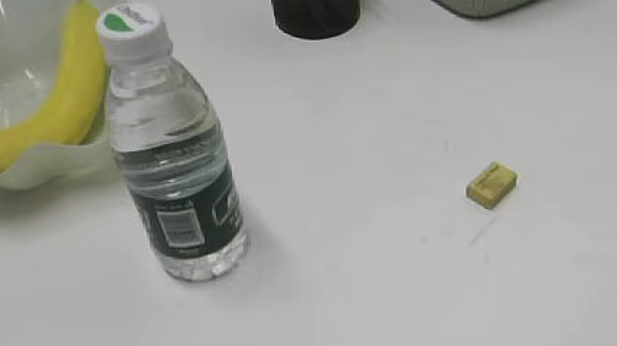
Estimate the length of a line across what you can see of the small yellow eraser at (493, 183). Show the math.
Actual span ≈ 3.5 cm
Opposite edges: (475, 202), (509, 168)
Span in pixels = sqrt((509 - 475)^2 + (202 - 168)^2) = 48 px
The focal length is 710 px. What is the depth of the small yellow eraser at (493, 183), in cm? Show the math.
Depth = focal length * actual span / span in pixels = 710 * 3.5 / 48 = 51.8 cm
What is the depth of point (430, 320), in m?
0.427
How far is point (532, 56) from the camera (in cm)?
60.4
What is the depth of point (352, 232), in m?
0.474
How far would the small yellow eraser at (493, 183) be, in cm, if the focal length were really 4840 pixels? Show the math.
Depth = focal length * actual span / span in pixels = 4840 * 3.5 / 48 = 352.9 cm
